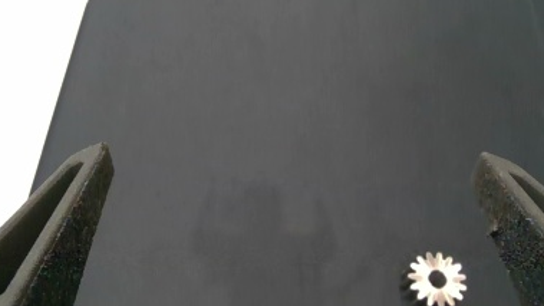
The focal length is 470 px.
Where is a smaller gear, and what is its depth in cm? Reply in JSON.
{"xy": [434, 279], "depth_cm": 42.9}
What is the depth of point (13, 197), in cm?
47.3
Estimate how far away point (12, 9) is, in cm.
59.7
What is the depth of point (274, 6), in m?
0.60
